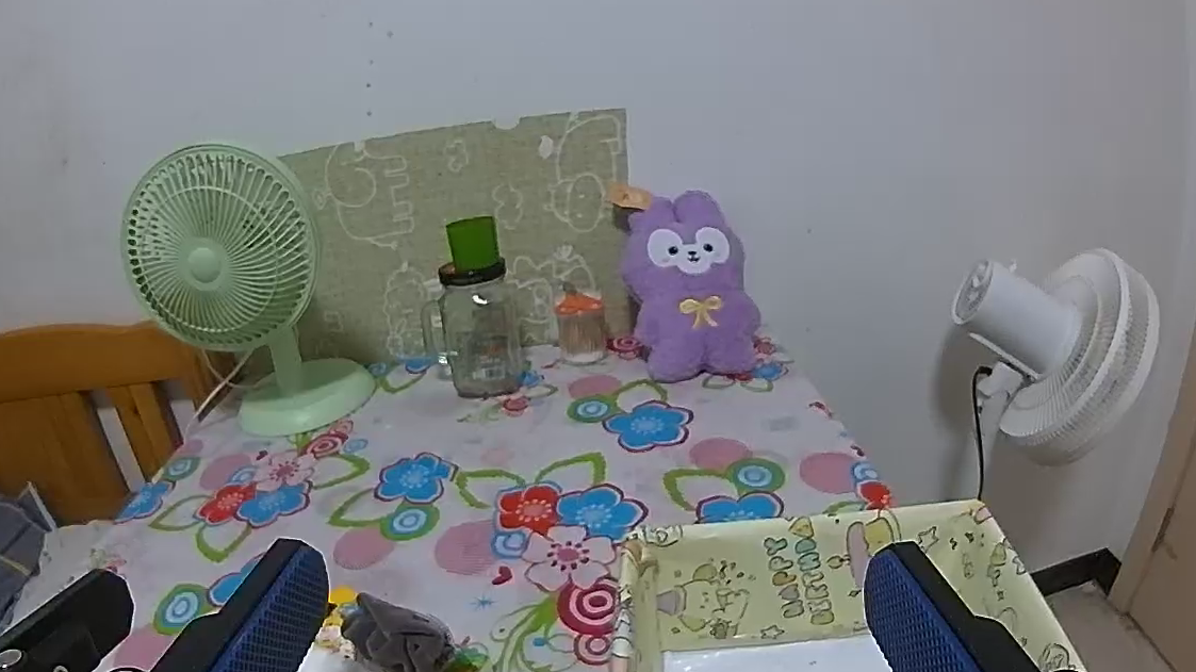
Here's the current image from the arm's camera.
To help a person at the camera spot the white fan at pixel x=1069, y=339, should I tell them it's right or left of the purple plush rabbit at pixel x=697, y=320?
Options: left | right
right
With image x growing to the right, if the target is the white fan at pixel x=1069, y=339 and the gripper is at the purple plush rabbit at pixel x=697, y=320, is the error (target x minus gripper x) positive or negative?
Options: positive | negative
positive
